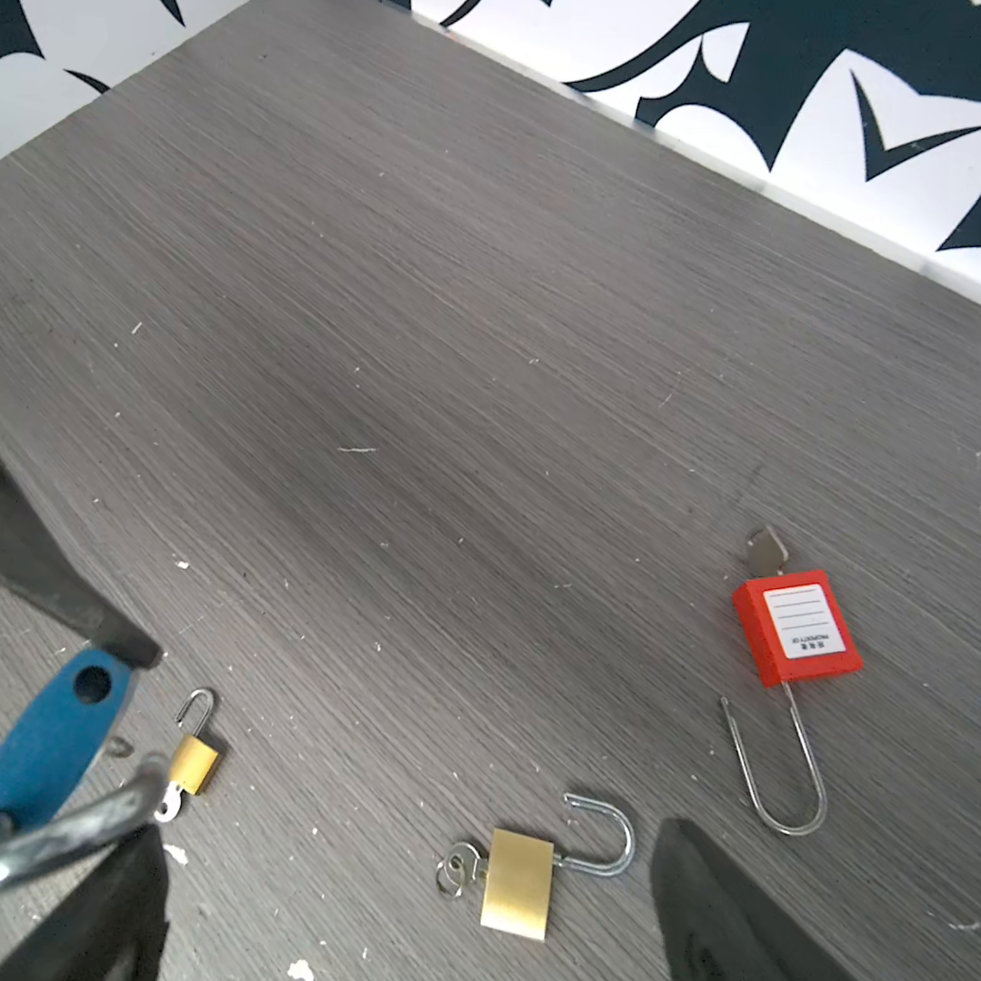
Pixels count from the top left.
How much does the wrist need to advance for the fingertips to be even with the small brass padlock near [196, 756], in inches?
5.9 in
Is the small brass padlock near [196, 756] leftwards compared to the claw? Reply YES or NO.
YES
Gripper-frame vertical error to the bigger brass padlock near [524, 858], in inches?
down: 6.3 in
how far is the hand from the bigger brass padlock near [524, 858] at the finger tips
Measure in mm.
199 mm
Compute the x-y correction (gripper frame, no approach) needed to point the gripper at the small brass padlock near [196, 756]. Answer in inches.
left: 4.0 in and down: 5.7 in
